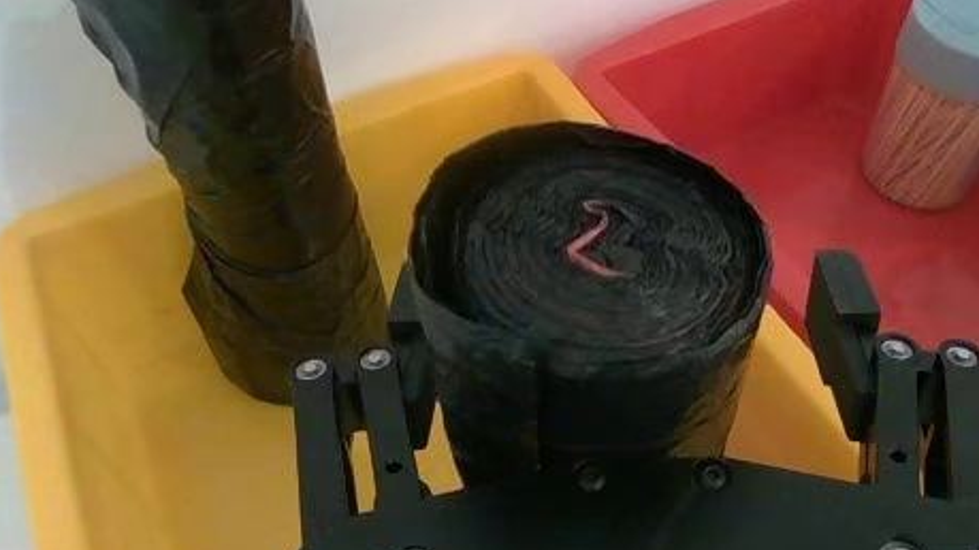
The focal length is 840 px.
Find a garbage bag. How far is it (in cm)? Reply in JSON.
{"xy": [589, 265], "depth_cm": 12.0}
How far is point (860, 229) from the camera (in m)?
0.34
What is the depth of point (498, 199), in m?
0.13
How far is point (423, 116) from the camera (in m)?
0.28
